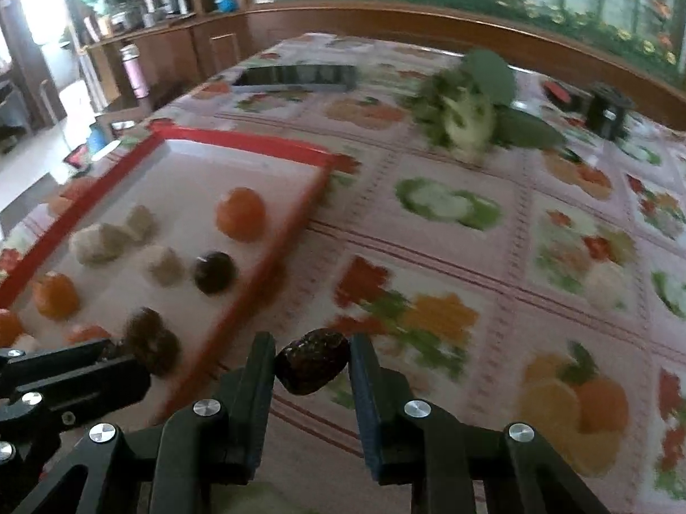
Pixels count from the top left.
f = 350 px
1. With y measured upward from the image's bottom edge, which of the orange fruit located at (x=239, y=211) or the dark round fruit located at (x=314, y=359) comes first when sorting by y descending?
the orange fruit
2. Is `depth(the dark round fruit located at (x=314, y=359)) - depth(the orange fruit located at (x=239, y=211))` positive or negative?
negative
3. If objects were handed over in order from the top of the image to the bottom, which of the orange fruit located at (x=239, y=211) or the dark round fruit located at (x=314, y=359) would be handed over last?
the dark round fruit
